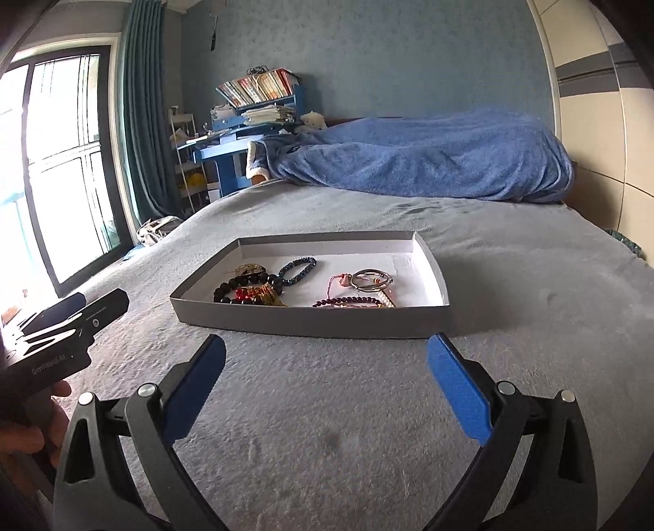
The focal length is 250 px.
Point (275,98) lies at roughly 1.44 m from the camera.
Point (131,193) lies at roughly 1.48 m from the camera.
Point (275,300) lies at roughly 0.28 m from the camera.
